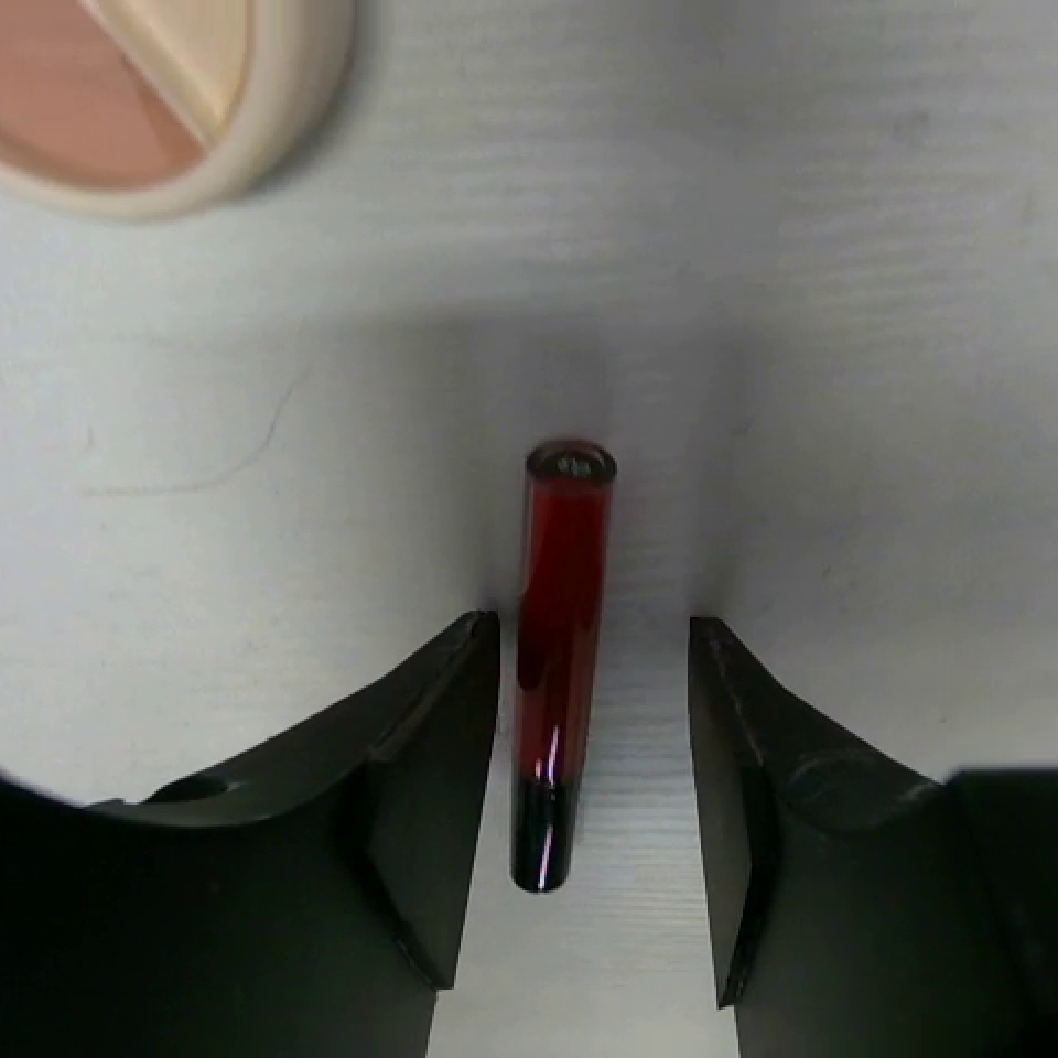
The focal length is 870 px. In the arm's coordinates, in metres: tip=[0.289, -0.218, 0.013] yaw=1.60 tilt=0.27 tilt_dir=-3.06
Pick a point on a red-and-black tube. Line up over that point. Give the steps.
Red-and-black tube: pixel (556, 662)
Where the gripper would land: (589, 634)
Offset right in the image ~ -0.005 m
Offset up in the image ~ 0.000 m
Image right, in the arm's axes = (cos(yaw), sin(yaw)) = (cos(1.60), sin(1.60)) = (-0.029, 1.000)
Image up, in the arm's axes = (-sin(yaw), cos(yaw)) = (-1.000, -0.029)
Move = offset right * image right + offset up * image up = -0.005 * (-0.029, 1.000) + 0.000 * (-1.000, -0.029) = (0.000, -0.005) m
Target = tip + move = (0.289, -0.218) + (0.000, -0.005) = (0.289, -0.223) m
Distance to move = sqrt(0.000**2 + (-0.005)**2) = 0.005 m
Lined up before the move (within 0.02 m)? 0.005 < 0.02, so yes
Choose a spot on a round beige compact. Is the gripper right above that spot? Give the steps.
Round beige compact: pixel (133, 89)
Where the gripper would land: (589, 634)
Offset right in the image ~ -0.044 m
Offset up in the image ~ 0.087 m
Image right, in the arm's axes = (cos(yaw), sin(yaw)) = (cos(1.60), sin(1.60)) = (-0.029, 1.000)
Image up, in the arm's axes = (-sin(yaw), cos(yaw)) = (-1.000, -0.029)
Move = offset right * image right + offset up * image up = -0.044 * (-0.029, 1.000) + 0.087 * (-1.000, -0.029) = (-0.086, -0.047) m
Target = tip + move = (0.289, -0.218) + (-0.086, -0.047) = (0.203, -0.265) m
Distance to move = sqrt((-0.086)**2 + (-0.047)**2) = 0.098 m
Lined up (within 0.02 m)? 0.098 >= 0.02, so no
